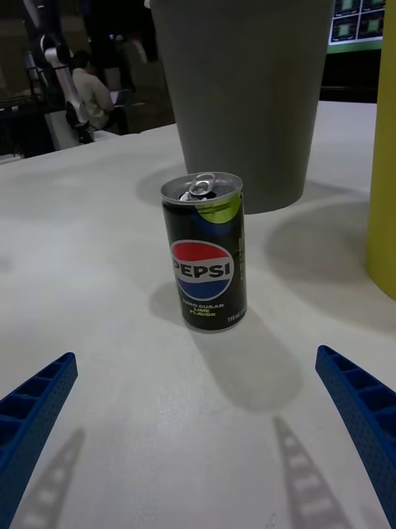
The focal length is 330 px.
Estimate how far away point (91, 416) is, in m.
0.19
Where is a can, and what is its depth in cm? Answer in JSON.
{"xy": [204, 223], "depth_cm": 19.0}
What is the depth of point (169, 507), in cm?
14.6
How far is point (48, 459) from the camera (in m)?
0.17
